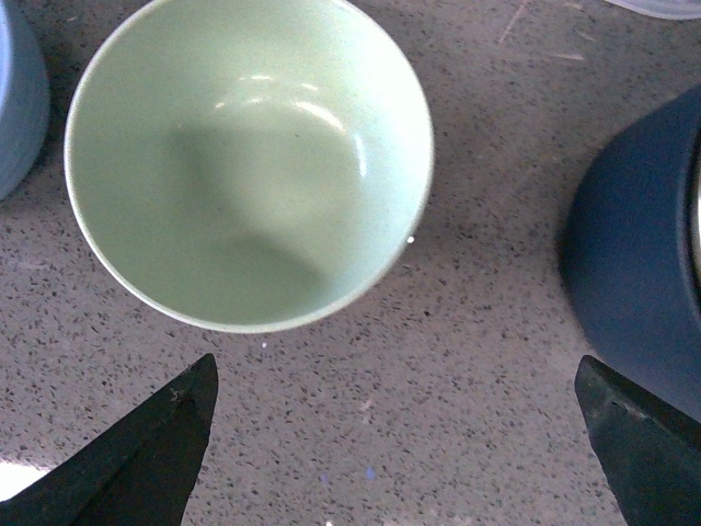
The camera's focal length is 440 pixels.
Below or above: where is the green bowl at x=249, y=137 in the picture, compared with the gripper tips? Above.
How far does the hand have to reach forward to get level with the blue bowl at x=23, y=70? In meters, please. 0.108m.
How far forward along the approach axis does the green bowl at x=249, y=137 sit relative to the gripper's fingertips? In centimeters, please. 13.9cm.
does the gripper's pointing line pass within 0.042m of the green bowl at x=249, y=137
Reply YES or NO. NO.
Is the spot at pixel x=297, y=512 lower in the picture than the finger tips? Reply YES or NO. YES.
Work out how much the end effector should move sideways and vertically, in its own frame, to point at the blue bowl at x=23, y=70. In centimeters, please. Left 13.6cm, then up 5.2cm.
